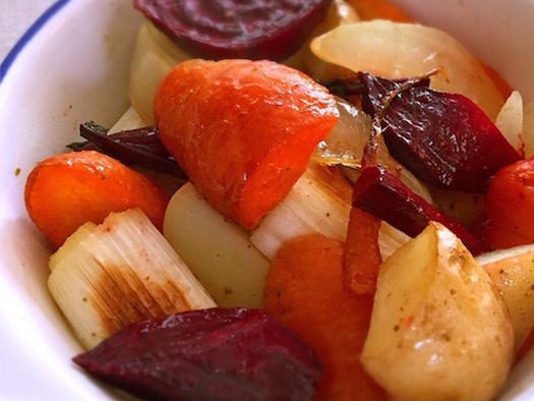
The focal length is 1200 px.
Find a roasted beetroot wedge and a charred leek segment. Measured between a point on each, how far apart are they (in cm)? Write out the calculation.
Roasted beetroot wedge: at (214, 370), depth ≈ 27.6 cm
Charred leek segment: at (119, 278), depth ≈ 30.4 cm
Gap in the image plane ≈ 3.3 cm
Depth gap = 30.4 - 27.6 = 2.8 cm
Distance = √(gap in the image plane² + depth gap²) = √(3.3² + 2.8²) = 4.3 cm
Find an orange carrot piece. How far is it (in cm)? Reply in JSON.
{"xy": [334, 346], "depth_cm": 28.8}
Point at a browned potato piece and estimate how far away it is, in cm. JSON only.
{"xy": [438, 331], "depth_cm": 27.6}
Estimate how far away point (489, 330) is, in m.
0.281
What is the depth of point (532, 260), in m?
0.298
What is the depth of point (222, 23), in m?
0.368
